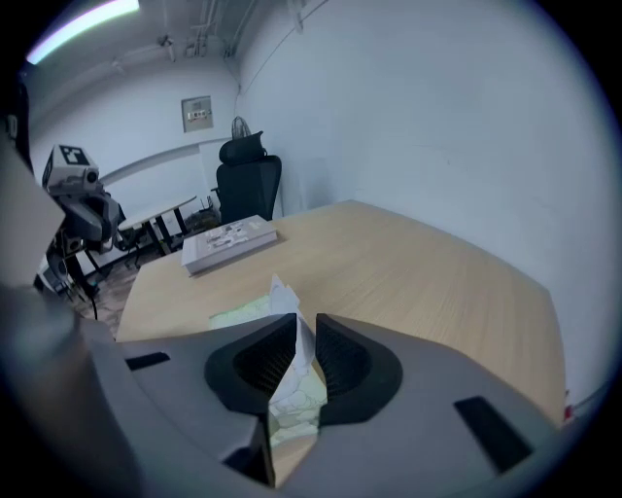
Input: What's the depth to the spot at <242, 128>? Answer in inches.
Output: Roughly 36.8 inches from the viewpoint.
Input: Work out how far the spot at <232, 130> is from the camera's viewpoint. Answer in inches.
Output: Roughly 45.9 inches.
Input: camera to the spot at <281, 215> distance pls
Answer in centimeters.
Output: That's 176.5 centimeters.
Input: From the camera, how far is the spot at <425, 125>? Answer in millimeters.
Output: Depth: 375 millimeters.
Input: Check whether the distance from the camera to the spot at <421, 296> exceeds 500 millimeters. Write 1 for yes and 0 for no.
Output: 0
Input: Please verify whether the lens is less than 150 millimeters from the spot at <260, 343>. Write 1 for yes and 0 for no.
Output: 1
